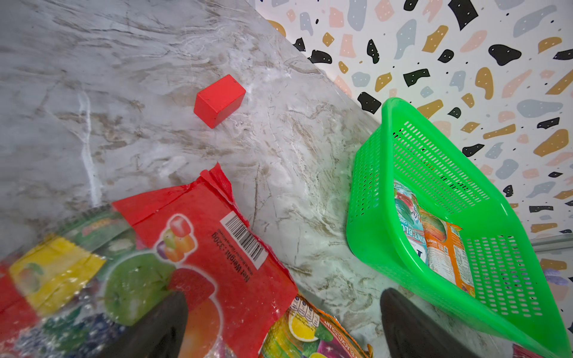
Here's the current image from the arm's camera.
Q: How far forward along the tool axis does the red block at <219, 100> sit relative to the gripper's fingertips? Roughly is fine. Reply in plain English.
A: Something like 18 centimetres.
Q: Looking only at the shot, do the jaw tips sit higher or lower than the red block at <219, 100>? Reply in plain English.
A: The jaw tips are lower in the shot.
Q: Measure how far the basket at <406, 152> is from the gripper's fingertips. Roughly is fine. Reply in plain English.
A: Close to 36 centimetres.
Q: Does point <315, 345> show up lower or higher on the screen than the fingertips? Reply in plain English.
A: Point <315, 345> is lower in the 2D image.
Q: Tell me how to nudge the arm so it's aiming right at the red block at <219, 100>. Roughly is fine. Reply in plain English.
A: Go 7 centimetres left and 7 centimetres up.
